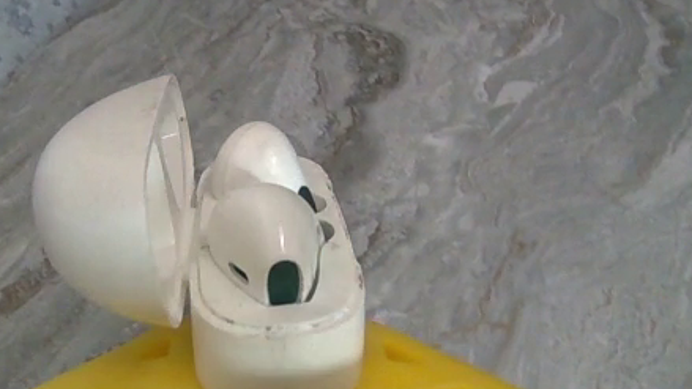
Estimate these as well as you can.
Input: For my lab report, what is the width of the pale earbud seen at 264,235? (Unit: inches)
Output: 0.5 inches
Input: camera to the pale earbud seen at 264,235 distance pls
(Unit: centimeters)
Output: 7.0 centimeters
